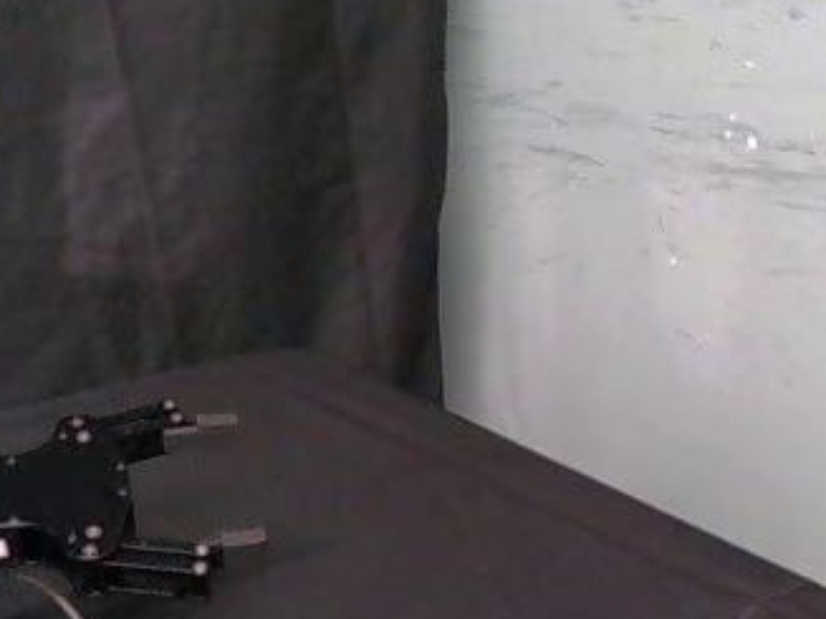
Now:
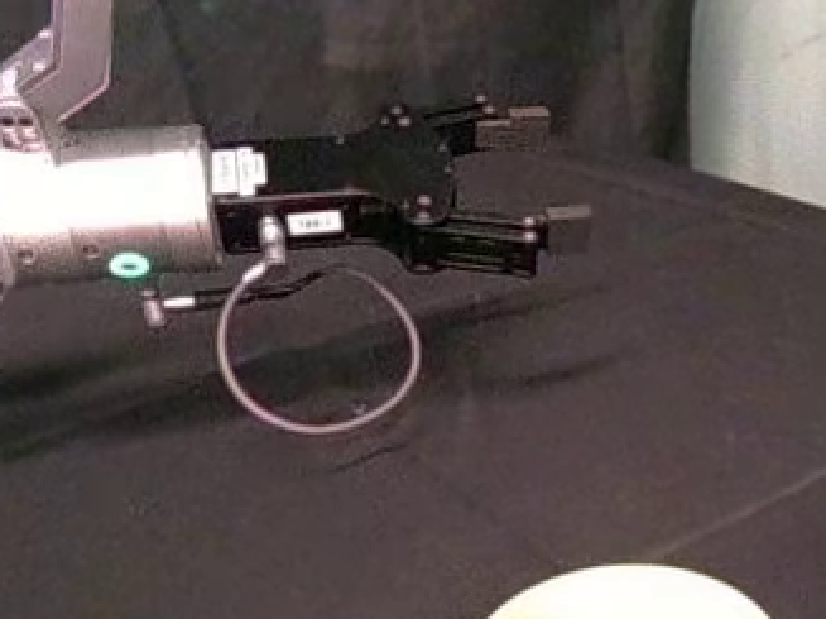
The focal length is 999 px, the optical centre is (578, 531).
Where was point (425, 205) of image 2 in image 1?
[93, 538]
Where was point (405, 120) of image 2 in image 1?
[84, 434]
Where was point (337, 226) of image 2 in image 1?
[2, 552]
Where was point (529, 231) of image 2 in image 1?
[200, 561]
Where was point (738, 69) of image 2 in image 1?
[486, 277]
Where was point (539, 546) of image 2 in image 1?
out of view
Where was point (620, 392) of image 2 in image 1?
out of view
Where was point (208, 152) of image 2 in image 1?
out of view
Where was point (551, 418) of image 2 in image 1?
out of view
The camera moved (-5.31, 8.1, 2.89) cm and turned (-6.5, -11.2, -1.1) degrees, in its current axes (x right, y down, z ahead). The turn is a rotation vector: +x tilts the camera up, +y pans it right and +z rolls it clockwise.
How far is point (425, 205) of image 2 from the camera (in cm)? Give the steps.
Match in image 1: (93, 538)
Lens distortion: small
Corrected for the turn = (93, 538) rotated by (6.5, 11.2, 1.1) degrees = (315, 420)
Disparity in y = 420 - 205 = 215 px
Pixels from centre = 420 - 531 = -111 px
Depth = (focal length * move down - pixels from centre * move ahead) / disparity = (999 * 8.1 - (-111) * 2.89) / 215 = (8091.9 - (-320.79)) / 215 = 8412.69 / 215 = 39.1 cm
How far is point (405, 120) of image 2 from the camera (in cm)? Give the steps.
Match in image 1: (84, 434)
Lens distortion: small
Corrected for the turn = (84, 434) rotated by (6.5, 11.2, 1.1) degrees = (305, 322)
Disparity in y = 322 - 120 = 202 px
Pixels from centre = 322 - 531 = -209 px
Depth = (focal length * move down - pixels from centre * move ahead) / disparity = (999 * 8.1 - (-209) * 2.89) / 202 = (8091.9 - (-604.01)) / 202 = 8695.91 / 202 = 43.0 cm
